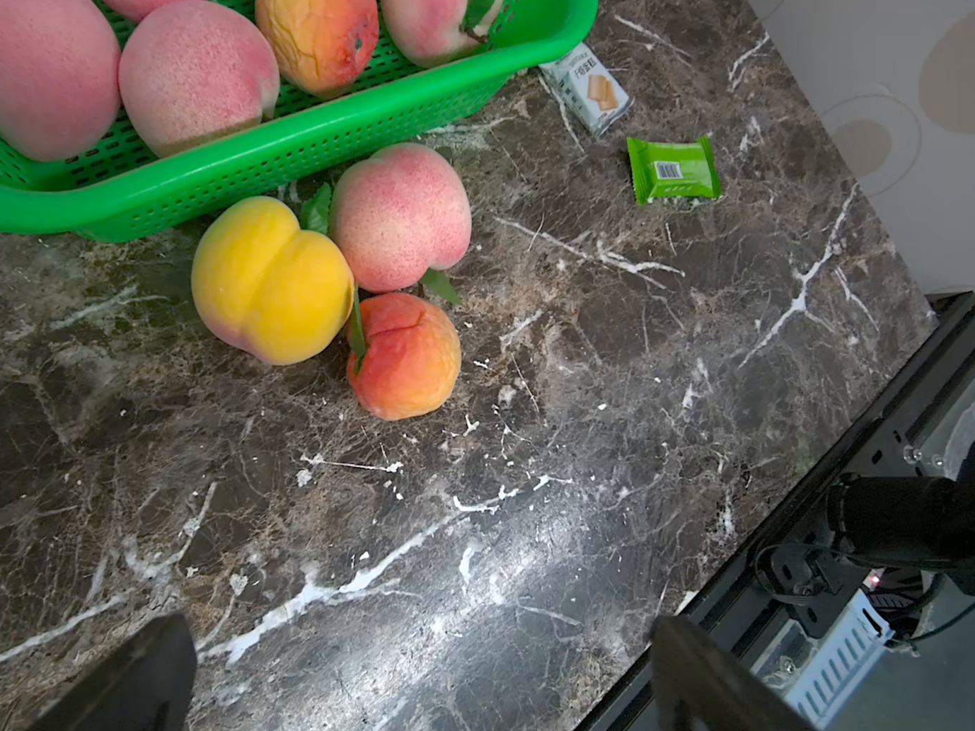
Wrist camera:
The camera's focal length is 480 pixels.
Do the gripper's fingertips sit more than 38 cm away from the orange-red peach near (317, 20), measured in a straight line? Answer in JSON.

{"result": false}

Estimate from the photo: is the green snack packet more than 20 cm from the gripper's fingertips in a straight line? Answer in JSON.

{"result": true}

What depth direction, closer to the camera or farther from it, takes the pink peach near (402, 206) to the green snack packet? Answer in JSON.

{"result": "farther"}

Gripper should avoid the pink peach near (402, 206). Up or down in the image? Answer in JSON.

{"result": "down"}

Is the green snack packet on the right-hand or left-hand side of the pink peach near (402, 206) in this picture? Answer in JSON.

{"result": "right"}

